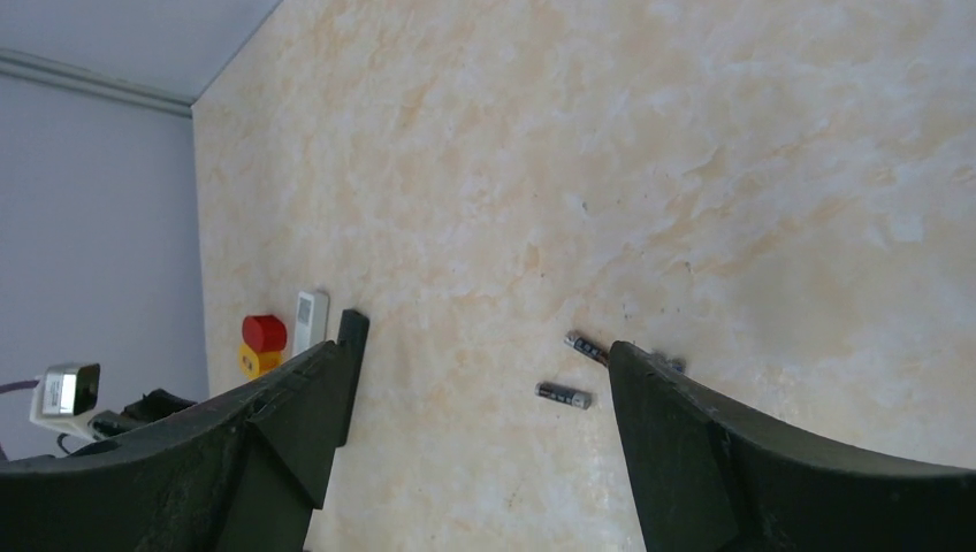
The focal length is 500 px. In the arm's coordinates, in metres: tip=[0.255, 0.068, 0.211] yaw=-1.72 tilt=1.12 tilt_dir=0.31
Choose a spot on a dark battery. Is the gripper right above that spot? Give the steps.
Dark battery: pixel (554, 391)
Going straight down, the gripper lands at: (703, 332)
Error right in the picture ≈ -0.105 m
Error up in the picture ≈ -0.046 m
Picture right, in the arm's axes = (cos(yaw), sin(yaw)) = (cos(-1.72), sin(-1.72)) = (-0.149, -0.989)
Picture up, in the arm's axes = (-sin(yaw), cos(yaw)) = (0.989, -0.149)
Move = error right × picture right + error up × picture up = -0.105 × (-0.149, -0.989) + (-0.046) × (0.989, -0.149) = (-0.030, 0.111) m
Goal = tip + move = (0.255, 0.068) + (-0.030, 0.111) = (0.225, 0.179) m
Distance to move = √((-0.030)² + 0.111²) = 0.115 m
Lined up (within 0.02 m)? 0.115 ≥ 0.02, so no
